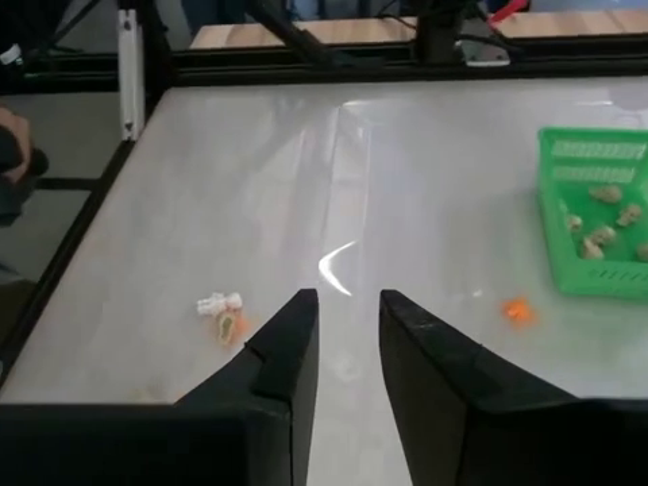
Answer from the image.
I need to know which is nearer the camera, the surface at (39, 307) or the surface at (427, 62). the surface at (39, 307)
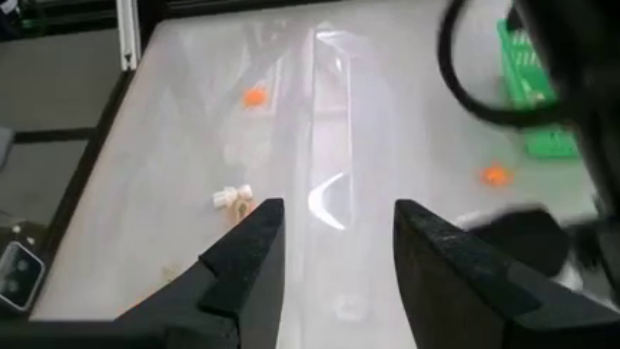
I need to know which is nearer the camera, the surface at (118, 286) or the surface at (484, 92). the surface at (118, 286)
